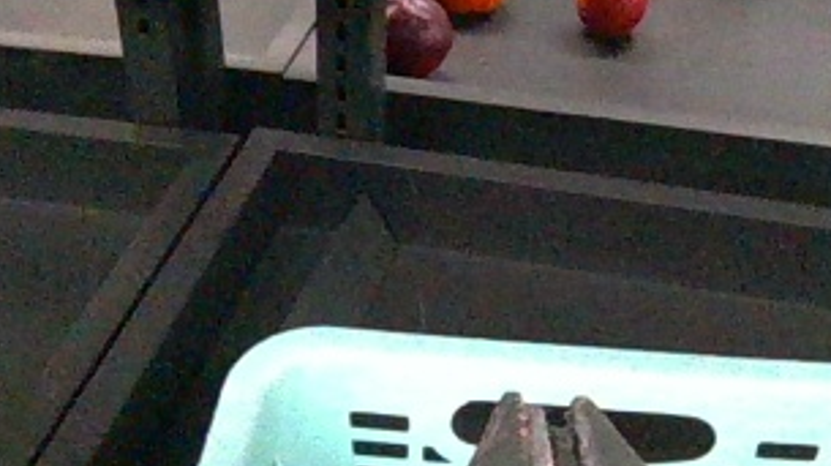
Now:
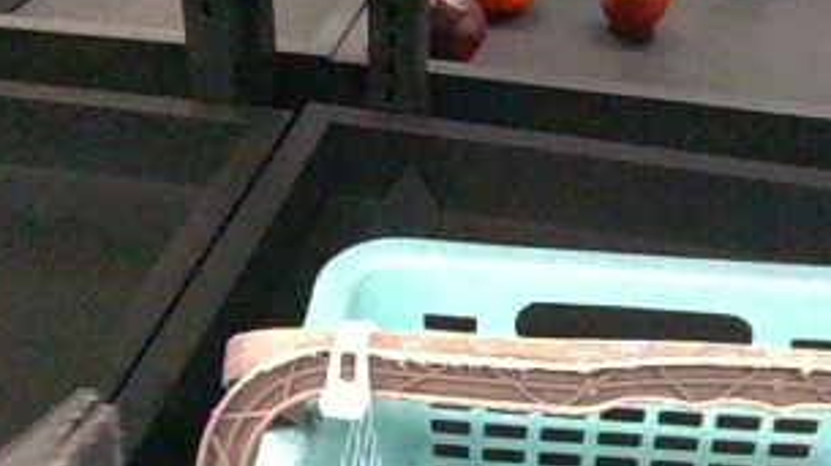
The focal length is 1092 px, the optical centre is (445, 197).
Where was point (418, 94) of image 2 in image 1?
[374, 115]
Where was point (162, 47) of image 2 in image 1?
[104, 61]
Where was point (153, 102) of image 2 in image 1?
[91, 125]
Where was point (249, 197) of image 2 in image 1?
[184, 240]
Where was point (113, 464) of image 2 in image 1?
on the gripper
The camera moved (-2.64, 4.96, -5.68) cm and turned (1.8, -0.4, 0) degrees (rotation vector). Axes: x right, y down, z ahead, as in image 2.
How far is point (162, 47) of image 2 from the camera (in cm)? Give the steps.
Same point in image 1: (104, 61)
Lens distortion: small
With the camera's turn undone = (104, 61) rotated by (-1.8, 0.4, 0) degrees = (113, 96)
Shift in x = 113 - 162 = -49 px
Pixels from centre = 113 - 445 = -332 px
Depth = (focal length × move right - pixels from centre × move ahead) / shift = (1092 × (-2.64) - (-332) × (-5.68)) / (-49) = (-2882.88 - 1885.76) / (-49) = -4768.64 / (-49) = 97.3 cm
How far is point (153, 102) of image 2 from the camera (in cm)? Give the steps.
Same point in image 1: (91, 125)
Lens distortion: small
With the camera's turn undone = (91, 125) rotated by (-1.8, 0.4, 0) degrees = (100, 160)
Shift in y = 160 - 102 = 58 px
Pixels from centre = 160 - 197 = -37 px
Depth = (focal length × move down - pixels from centre × move ahead) / shift = (1092 × 4.96 - (-37) × (-5.68)) / 58 = (5416.32 - 210.16) / 58 = 5206.16 / 58 = 89.8 cm
